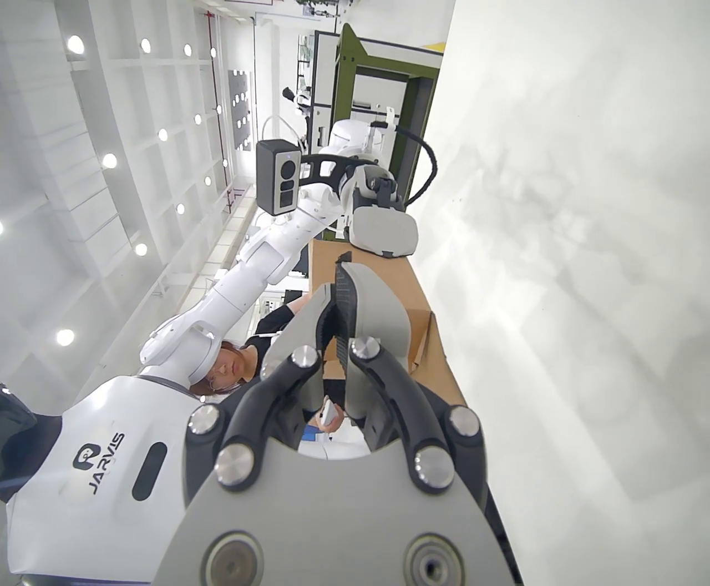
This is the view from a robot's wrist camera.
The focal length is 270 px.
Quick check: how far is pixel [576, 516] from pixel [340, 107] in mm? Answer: 1041 mm
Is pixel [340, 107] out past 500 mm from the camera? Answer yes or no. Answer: yes
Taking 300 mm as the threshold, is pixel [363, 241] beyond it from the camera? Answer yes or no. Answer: no
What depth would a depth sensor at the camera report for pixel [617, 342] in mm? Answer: 189 mm
